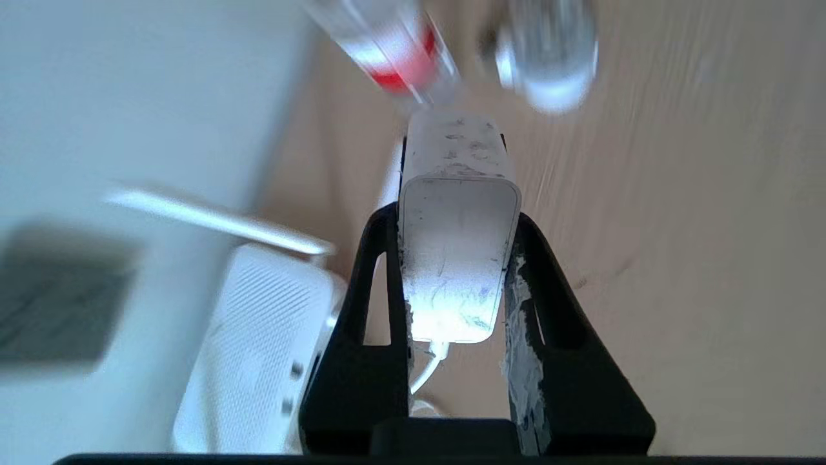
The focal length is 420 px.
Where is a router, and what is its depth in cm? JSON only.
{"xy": [258, 348], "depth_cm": 37.5}
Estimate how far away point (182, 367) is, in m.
0.436
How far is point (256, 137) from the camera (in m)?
0.454
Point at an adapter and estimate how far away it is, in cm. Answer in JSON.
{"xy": [457, 258], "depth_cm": 11.5}
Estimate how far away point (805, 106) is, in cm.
27.2
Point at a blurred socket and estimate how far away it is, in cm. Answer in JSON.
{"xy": [57, 303], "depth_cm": 32.5}
